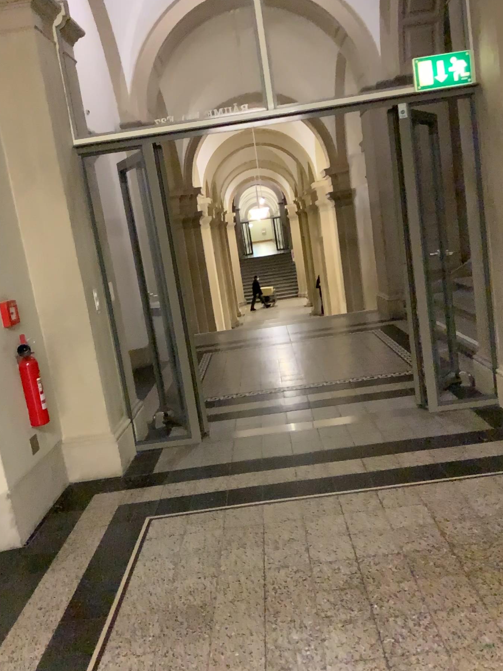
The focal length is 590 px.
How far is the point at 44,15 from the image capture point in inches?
137

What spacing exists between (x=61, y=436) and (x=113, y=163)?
199cm

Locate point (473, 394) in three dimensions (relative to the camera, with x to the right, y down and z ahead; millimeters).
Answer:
(1636, 438, 4382)

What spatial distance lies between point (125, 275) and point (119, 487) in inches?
70.2

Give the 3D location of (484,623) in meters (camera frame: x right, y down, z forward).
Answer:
(0.81, 0.99, 2.07)

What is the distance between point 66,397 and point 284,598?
2.11m

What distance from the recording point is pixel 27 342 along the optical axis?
3472 millimetres

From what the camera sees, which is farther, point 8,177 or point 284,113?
point 284,113

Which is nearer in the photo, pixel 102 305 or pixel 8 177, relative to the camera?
pixel 8 177

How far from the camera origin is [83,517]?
3.30m

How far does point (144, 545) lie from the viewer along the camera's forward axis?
115 inches

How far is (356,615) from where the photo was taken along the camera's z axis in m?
2.19

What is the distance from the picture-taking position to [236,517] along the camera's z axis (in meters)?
3.08

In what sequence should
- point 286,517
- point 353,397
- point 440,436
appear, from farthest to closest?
point 353,397, point 440,436, point 286,517

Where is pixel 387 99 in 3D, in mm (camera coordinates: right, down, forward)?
(889, -1546, 3844)

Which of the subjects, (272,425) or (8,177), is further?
(272,425)

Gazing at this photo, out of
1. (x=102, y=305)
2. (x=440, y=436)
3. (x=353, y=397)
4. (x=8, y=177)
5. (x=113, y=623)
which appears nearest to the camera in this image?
(x=113, y=623)

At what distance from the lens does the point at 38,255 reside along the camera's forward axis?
12.0 ft

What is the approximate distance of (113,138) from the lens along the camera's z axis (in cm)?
389

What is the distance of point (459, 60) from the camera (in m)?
3.74

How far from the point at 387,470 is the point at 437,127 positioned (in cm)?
264

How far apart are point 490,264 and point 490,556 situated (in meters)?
2.20

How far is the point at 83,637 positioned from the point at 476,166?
3.63 m
